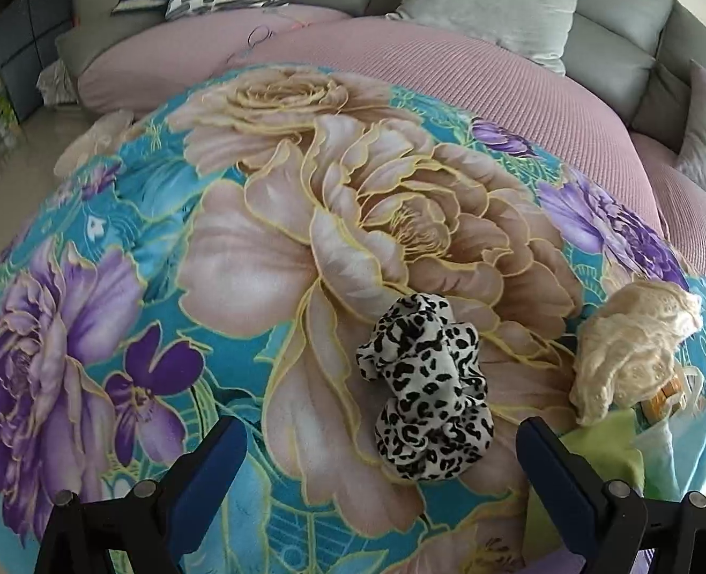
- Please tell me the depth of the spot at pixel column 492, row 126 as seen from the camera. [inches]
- The spot at pixel column 492, row 126 sits about 11.8 inches away.
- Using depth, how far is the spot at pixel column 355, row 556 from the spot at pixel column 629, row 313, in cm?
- Estimated: 17.7 centimetres.
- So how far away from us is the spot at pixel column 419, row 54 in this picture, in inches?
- Somewhere near 16.0 inches.
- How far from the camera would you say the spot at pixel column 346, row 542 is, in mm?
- Somewhere near 112 millimetres.
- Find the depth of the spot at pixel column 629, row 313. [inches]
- Depth: 4.8 inches.
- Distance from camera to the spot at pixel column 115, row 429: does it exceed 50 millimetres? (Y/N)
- Y.
